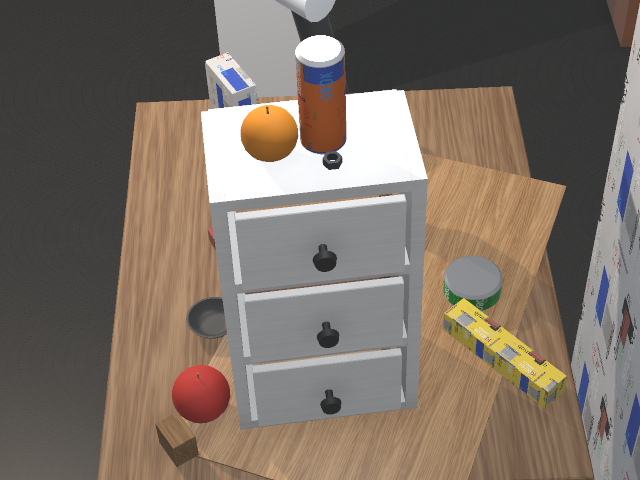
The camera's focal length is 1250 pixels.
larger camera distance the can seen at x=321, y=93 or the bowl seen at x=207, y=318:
the bowl
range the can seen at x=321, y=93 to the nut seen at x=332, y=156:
0.1m
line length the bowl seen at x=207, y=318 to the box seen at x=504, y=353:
0.4m
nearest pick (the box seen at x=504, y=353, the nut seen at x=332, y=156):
the nut
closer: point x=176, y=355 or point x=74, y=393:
point x=176, y=355
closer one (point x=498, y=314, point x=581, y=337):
point x=498, y=314
